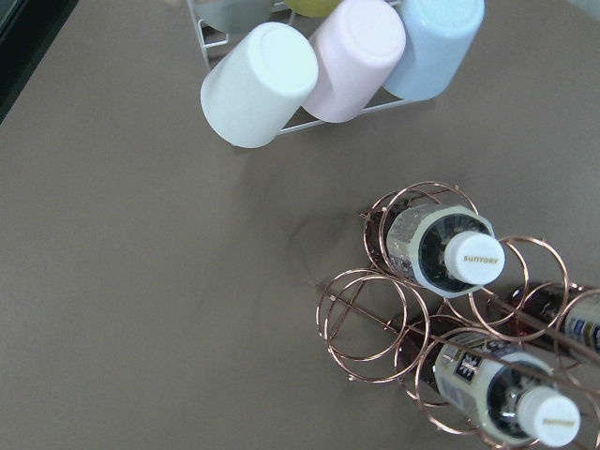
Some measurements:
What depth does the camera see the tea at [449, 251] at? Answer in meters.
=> Its depth is about 0.298 meters.
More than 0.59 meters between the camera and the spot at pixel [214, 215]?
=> No
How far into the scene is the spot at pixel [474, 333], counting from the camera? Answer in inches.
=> It's about 15.5 inches away.
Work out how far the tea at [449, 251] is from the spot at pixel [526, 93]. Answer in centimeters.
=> Estimated: 27.4 centimeters.
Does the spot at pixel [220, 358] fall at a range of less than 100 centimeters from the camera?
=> Yes
